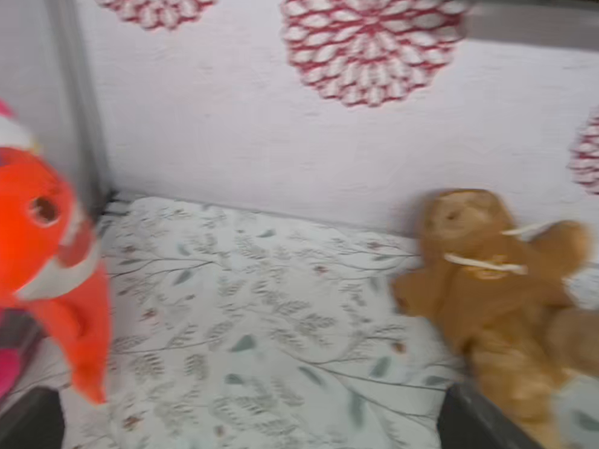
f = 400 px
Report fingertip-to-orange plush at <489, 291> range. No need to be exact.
~392 millimeters
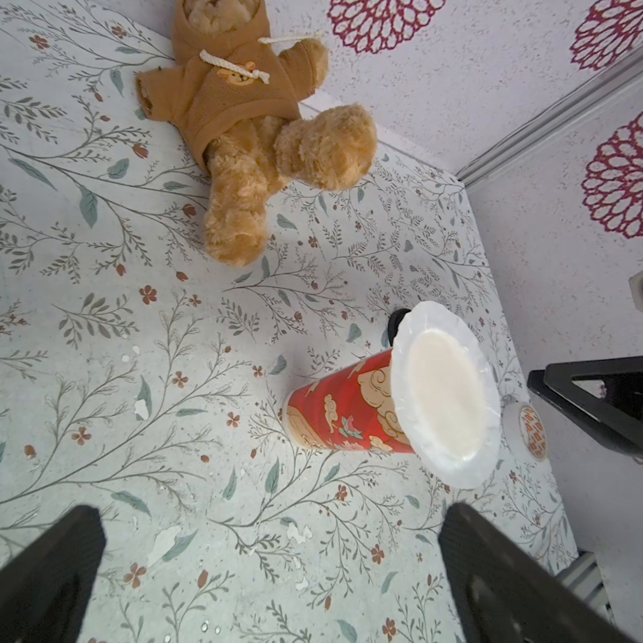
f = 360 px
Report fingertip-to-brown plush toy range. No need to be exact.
~369 millimeters
